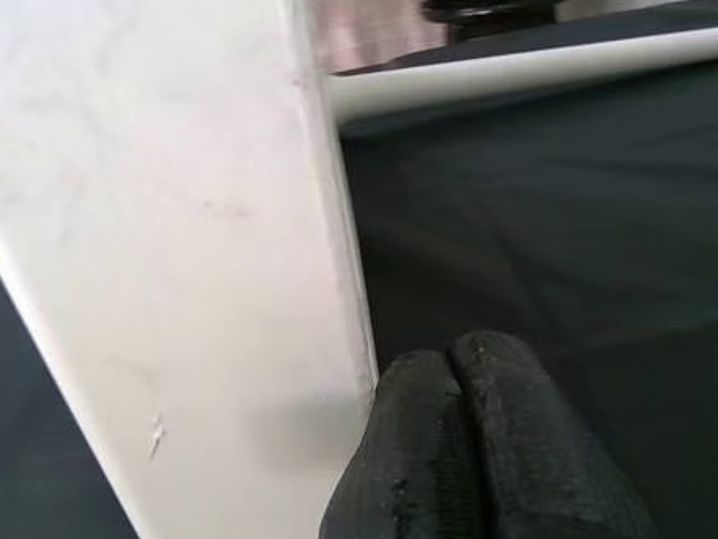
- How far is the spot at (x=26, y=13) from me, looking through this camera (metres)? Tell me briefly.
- I'd estimate 0.078 m.
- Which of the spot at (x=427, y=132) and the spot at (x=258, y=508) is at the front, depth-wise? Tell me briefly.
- The spot at (x=258, y=508), it seems.
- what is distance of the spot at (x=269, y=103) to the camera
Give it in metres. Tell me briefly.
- Looks like 0.082 m.
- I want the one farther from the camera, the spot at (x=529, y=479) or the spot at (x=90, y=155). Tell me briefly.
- The spot at (x=90, y=155) sits farther back.
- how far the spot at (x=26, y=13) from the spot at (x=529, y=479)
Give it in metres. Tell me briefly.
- They're about 0.074 m apart.
